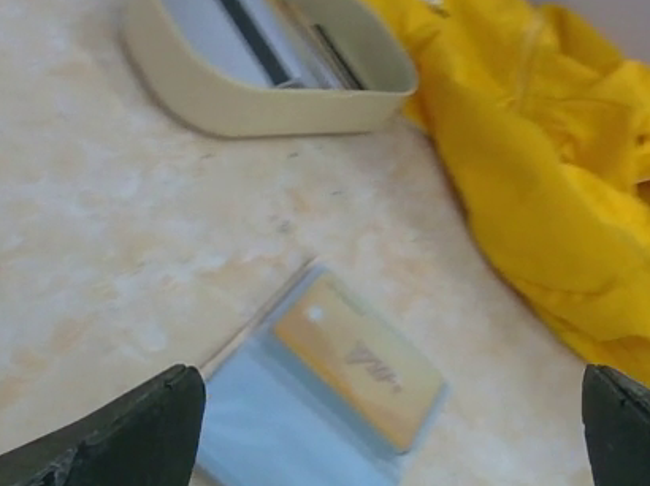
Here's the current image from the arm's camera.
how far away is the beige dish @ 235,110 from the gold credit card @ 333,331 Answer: 12.9 centimeters.
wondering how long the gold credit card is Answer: 8.6 centimeters.
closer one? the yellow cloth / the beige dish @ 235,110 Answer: The beige dish.
